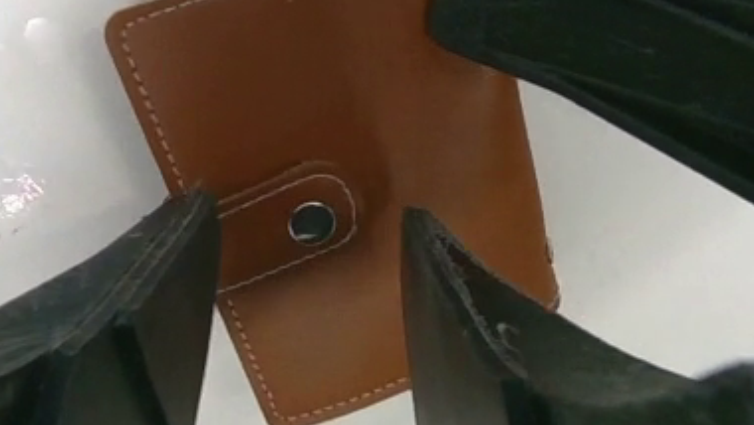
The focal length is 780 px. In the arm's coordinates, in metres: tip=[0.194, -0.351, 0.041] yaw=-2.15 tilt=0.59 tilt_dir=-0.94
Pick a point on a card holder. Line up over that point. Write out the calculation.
Card holder: at (332, 163)
Where the gripper would land: (290, 185)
Gap right in the image ≈ 0.009 m
Gap up in the image ≈ 0.004 m
Image right, in the arm's axes = (cos(yaw), sin(yaw)) = (cos(-2.15), sin(-2.15)) = (-0.547, -0.837)
Image up, in the arm's axes = (-sin(yaw), cos(yaw)) = (0.837, -0.547)
Move = gap right × image right + gap up × image up = 0.009 × (-0.547, -0.837) + 0.004 × (0.837, -0.547) = (-0.002, -0.010) m
New position = tip + move = (0.194, -0.351) + (-0.002, -0.010) = (0.192, -0.361) m
Distance to move = √((-0.002)² + (-0.010)²) = 0.010 m
Lined up to begin with (within 0.02 m)? 0.010 < 0.02, so yes
